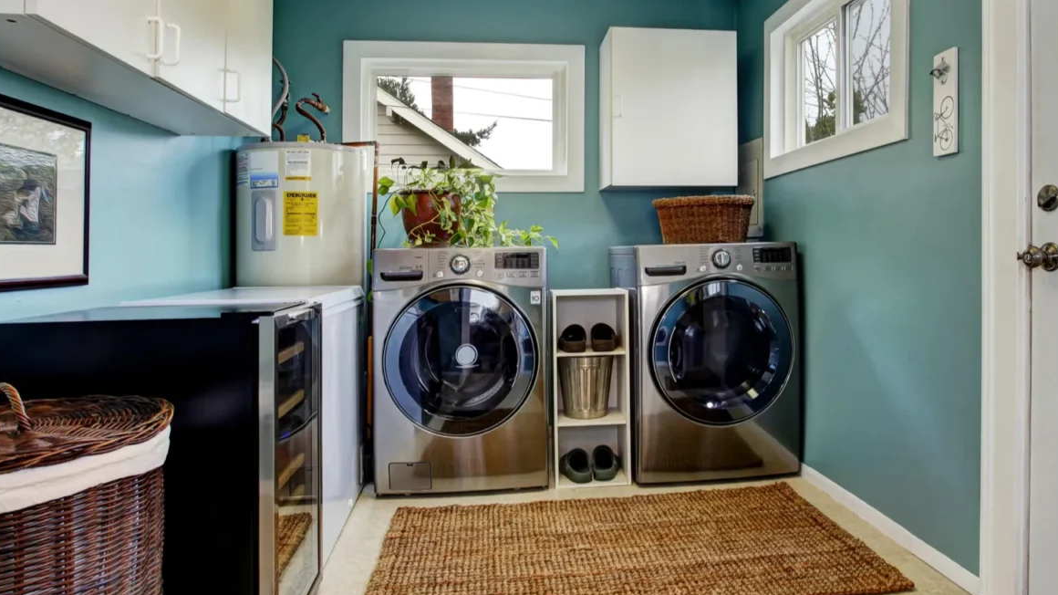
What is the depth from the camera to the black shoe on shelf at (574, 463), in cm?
229.9
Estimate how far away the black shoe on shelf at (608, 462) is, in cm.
226.4
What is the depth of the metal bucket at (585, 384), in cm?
227.7
